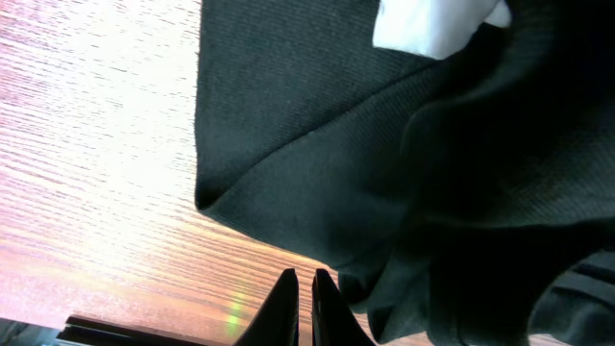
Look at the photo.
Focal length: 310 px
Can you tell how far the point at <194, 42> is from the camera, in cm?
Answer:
8.8 centimeters
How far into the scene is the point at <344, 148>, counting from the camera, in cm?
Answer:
10.0 centimeters
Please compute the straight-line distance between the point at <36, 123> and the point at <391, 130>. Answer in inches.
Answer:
5.1 inches
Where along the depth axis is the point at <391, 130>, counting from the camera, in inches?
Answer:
3.7 inches
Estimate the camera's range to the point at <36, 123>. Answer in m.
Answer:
0.117 meters
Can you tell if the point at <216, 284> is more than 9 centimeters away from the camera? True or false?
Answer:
True
